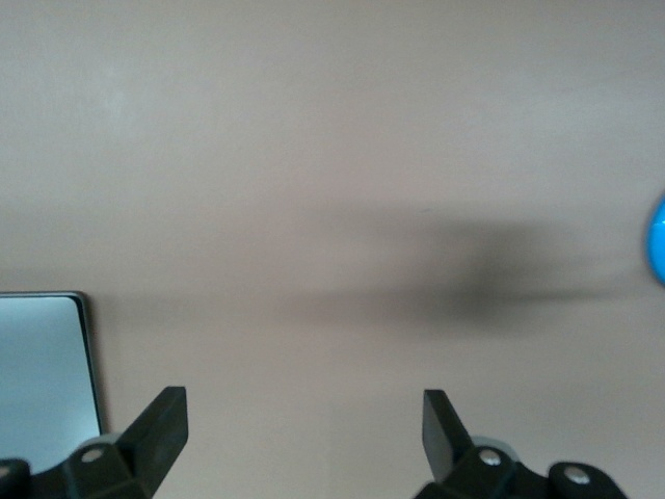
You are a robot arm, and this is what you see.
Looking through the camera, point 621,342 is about 44.7 centimetres away.
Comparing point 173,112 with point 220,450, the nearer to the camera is point 173,112.
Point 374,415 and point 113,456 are 37.2 centimetres apart.
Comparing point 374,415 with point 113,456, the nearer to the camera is point 113,456.
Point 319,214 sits 38.5 centimetres from the camera.
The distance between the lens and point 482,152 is 38.4 centimetres.
